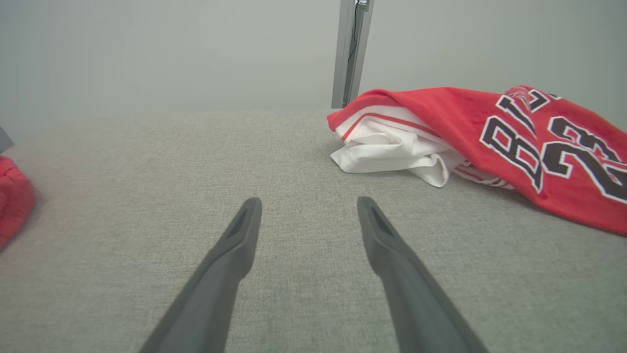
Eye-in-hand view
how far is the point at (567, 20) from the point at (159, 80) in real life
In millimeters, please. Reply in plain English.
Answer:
Straight-line distance, the point at (159, 80) to the point at (567, 20): 1000 millimeters.
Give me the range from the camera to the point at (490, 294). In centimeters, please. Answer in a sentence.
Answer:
The z-distance from the camera to the point at (490, 294) is 14.2 centimeters.
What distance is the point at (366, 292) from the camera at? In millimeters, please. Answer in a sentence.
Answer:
Looking through the camera, the point at (366, 292) is about 141 millimeters away.
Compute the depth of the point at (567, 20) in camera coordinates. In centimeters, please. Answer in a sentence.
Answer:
The distance between the lens and the point at (567, 20) is 54.0 centimeters.
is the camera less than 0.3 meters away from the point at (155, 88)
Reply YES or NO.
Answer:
NO
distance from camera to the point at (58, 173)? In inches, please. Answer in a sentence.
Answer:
Looking through the camera, the point at (58, 173) is about 8.8 inches away.
